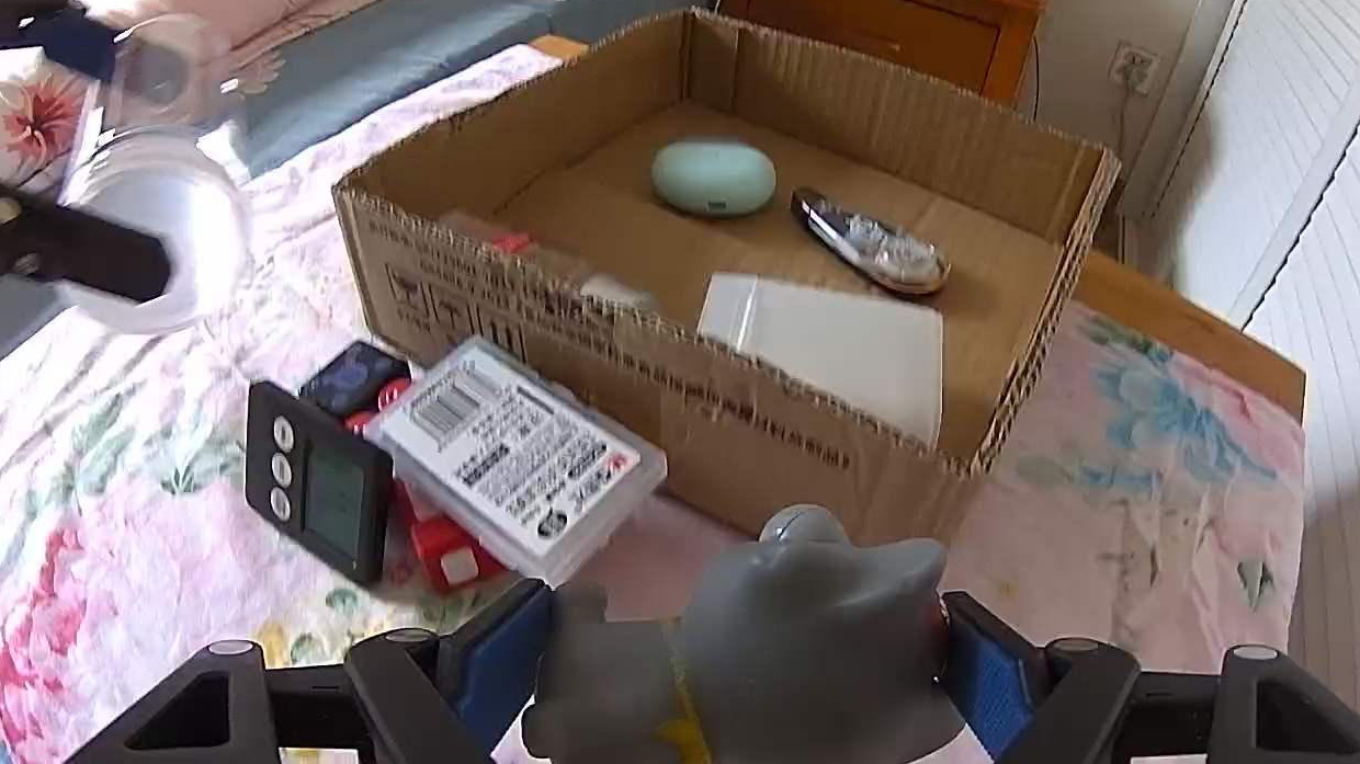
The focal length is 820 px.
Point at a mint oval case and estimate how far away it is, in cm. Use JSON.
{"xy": [714, 175], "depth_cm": 36.9}
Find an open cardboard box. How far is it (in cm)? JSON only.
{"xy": [511, 301], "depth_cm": 25.7}
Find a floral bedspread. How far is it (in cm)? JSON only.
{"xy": [61, 493], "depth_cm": 25.1}
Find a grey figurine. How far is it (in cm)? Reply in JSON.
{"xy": [763, 669], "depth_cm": 11.2}
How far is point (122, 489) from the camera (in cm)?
25.9
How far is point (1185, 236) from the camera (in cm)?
114.3
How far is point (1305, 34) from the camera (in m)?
0.751
